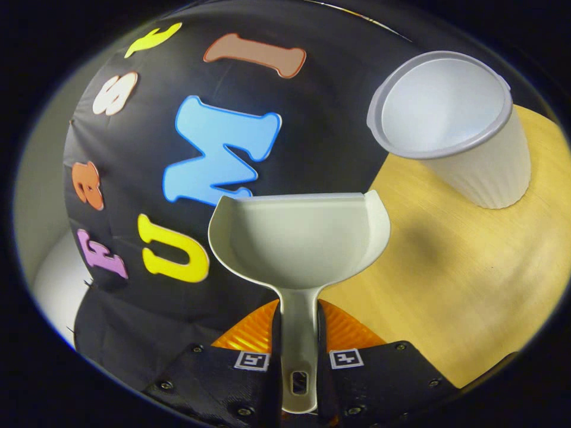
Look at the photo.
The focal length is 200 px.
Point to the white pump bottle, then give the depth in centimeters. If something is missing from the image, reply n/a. n/a
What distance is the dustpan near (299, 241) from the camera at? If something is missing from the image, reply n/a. 17.4 cm
